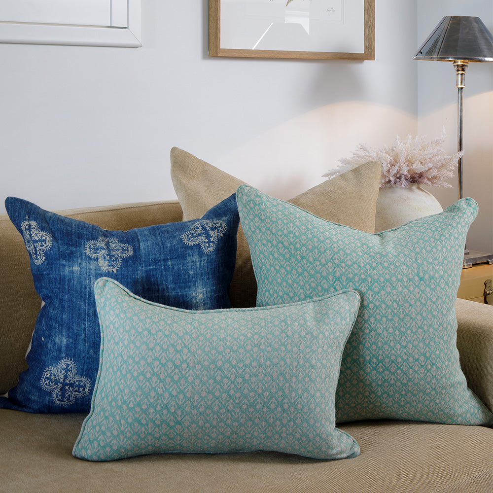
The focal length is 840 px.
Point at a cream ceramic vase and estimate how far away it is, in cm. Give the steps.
Pixel: (403, 205)
Endpoints: (376, 212), (435, 198)
Span in the image = √((435 - 376)² + (212 - 198)²) = 61 px
Actual span ≈ 17.2 cm
Depth = focal length · actual span / span in the image = 840 · 17.2 / 61 = 236.9 cm
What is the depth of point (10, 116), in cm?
222.7
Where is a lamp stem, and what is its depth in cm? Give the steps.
Pixel: (460, 98)
Endpoints: (459, 199), (460, 60)
Span in the image = √((460 - 459)² + (199 - 60)²) = 139 px
Actual span ≈ 40.7 cm
Depth = focal length · actual span / span in the image = 840 · 40.7 / 139 = 246.0 cm
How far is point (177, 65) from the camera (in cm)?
241.3
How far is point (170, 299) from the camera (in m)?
1.739
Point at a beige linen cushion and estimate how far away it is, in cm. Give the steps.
Pixel: (316, 200)
Endpoints: (181, 206), (375, 205)
Span in the image = √((375 - 181)² + (206 - 205)²) = 194 px
Actual span ≈ 45.7 cm
Depth = focal length · actual span / span in the image = 840 · 45.7 / 194 = 197.9 cm
